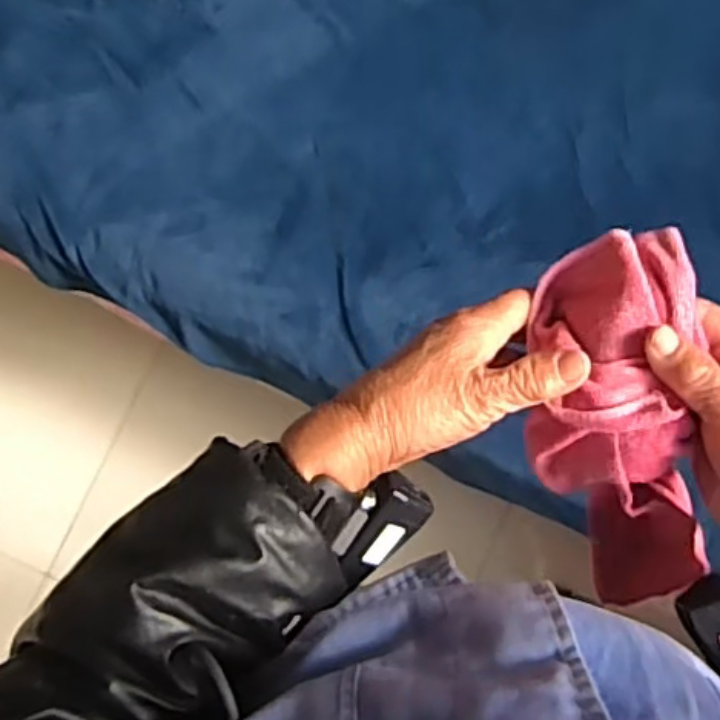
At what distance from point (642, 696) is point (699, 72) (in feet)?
2.570

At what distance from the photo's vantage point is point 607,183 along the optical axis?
0.939 m

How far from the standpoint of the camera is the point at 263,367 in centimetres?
99.8

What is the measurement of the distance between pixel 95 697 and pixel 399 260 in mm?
640

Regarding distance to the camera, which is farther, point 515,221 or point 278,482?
point 515,221

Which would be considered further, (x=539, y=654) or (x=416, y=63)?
(x=416, y=63)

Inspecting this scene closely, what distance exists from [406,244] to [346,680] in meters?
0.643

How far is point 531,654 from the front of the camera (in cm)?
36.0

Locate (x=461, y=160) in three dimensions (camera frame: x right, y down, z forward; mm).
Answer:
(107, -207, 949)

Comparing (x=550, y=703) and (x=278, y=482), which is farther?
(x=278, y=482)

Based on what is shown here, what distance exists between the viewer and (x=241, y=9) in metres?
1.002

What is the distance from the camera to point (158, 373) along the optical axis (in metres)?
1.409

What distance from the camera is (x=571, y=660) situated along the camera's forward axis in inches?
13.89

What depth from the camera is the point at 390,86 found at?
0.969 meters

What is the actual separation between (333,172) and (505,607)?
647 millimetres

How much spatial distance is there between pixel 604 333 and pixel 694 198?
22.39 inches

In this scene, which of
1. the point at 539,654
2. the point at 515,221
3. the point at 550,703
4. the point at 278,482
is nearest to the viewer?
the point at 550,703

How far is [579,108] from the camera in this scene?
950 mm

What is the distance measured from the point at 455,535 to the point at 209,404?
424 mm

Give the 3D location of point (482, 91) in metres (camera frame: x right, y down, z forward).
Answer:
(0.131, -0.281, 0.960)

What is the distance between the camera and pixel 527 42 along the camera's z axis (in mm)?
963

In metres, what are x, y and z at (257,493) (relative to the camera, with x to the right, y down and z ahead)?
(-0.045, 0.059, 0.396)

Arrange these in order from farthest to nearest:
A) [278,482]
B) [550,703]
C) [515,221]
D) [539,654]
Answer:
[515,221], [278,482], [539,654], [550,703]
